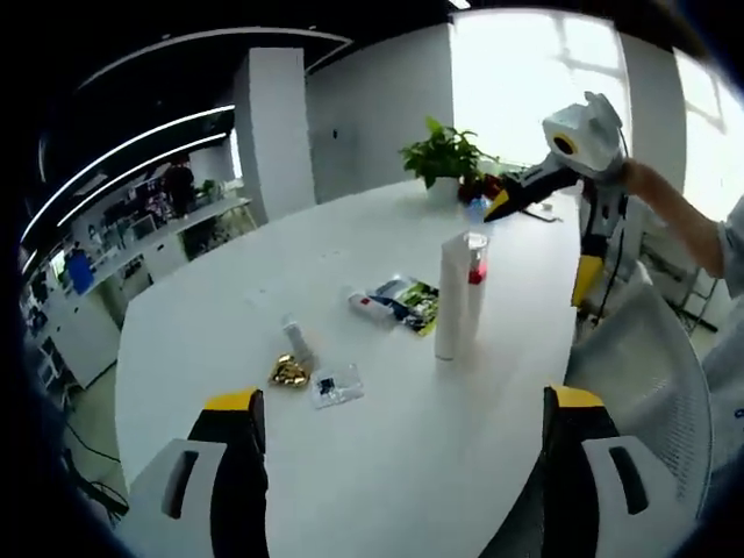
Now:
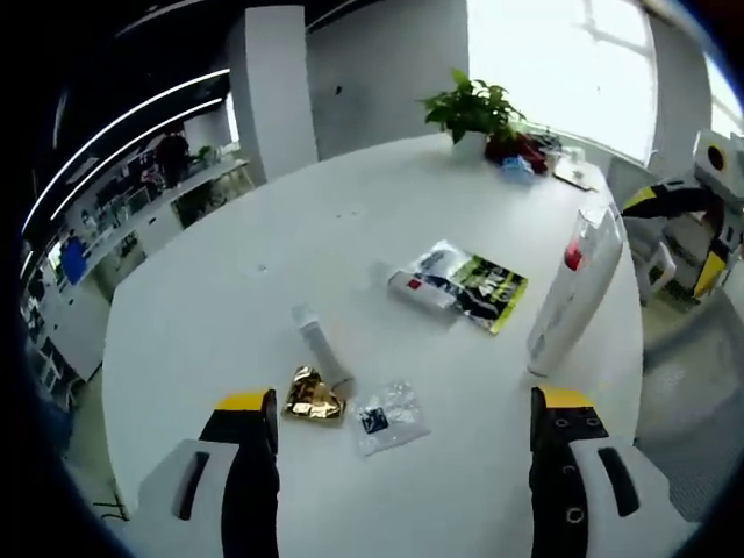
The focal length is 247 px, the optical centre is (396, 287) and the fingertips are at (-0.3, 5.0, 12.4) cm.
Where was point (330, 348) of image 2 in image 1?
[303, 340]
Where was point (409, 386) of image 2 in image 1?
[353, 365]
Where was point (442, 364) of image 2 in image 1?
[379, 354]
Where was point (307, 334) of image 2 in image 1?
[289, 332]
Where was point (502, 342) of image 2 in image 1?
[427, 341]
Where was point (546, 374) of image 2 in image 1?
[451, 358]
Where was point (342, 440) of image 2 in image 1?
[303, 398]
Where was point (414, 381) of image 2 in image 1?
[357, 363]
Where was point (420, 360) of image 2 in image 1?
[365, 352]
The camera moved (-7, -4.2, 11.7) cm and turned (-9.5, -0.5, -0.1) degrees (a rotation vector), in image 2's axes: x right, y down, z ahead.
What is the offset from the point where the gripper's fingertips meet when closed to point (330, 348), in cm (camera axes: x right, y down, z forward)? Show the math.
Match in image 1: (303, 340)
Lens distortion: small
Corrected for the turn = (303, 340) rotated by (9.5, 0.5, 0.1) degrees = (307, 298)
Disparity in y = 298 - 348 = -50 px
Pixels from centre = 298 - 287 = 11 px
Depth = (focal length × move down - pixels from centre × move ahead) / disparity = (247 × (-4.2) - 11 × 11.7) / (-50) = (-1037.4 - 128.7) / (-50) = -1166.1 / (-50) = 23.3 cm
Right of the camera ≈ -6.6 cm
Down from the camera ≈ 6.1 cm
Offset = (right, down, depth) - fingertips = (-6.6, 6.1, 23.3) - (-0.3, 5.0, 12.4) = (-6.3, 1.1, 10.9) cm
Between the fingers? no
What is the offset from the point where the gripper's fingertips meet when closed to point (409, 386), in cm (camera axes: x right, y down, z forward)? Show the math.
Match in image 1: (353, 365)
Lens distortion: small
Corrected for the turn = (353, 365) rotated by (9.5, 0.5, 0.1) degrees = (357, 322)
Disparity in y = 322 - 386 = -64 px
Pixels from centre = 322 - 287 = 35 px
Depth = (focal length × move down - pixels from centre × move ahead) / disparity = (247 × (-4.2) - 35 × 11.7) / (-64) = (-1037.4 - 409.5) / (-64) = -1446.9 / (-64) = 22.6 cm
Right of the camera ≈ 1.2 cm
Down from the camera ≈ 9.7 cm
Offset = (right, down, depth) - fingertips = (1.2, 9.7, 22.6) - (-0.3, 5.0, 12.4) = (1.5, 4.7, 10.2) cm
Between the fingers? no
